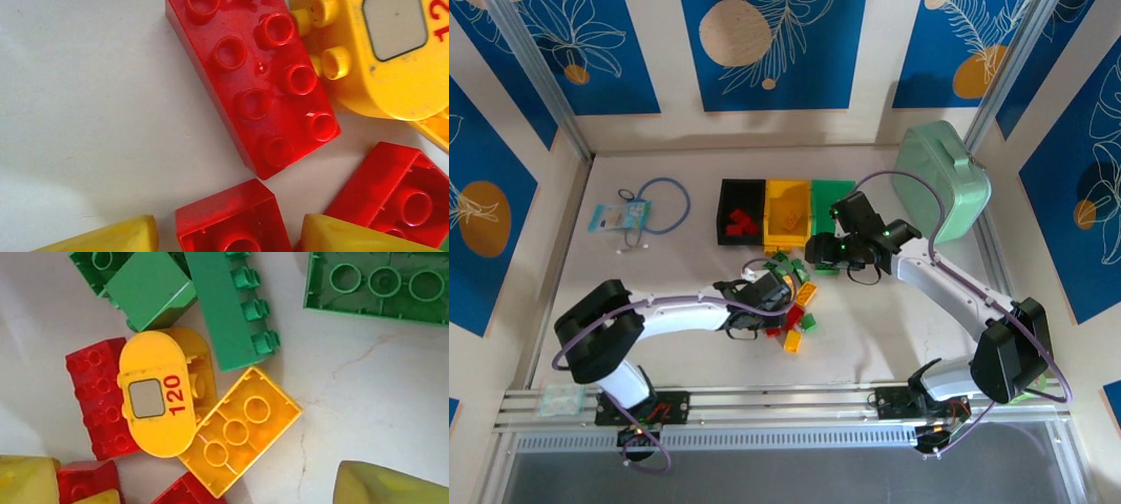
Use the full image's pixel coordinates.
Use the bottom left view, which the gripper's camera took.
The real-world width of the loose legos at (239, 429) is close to thirty-one millimetres.
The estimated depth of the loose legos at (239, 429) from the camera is two hundred twenty-four millimetres.
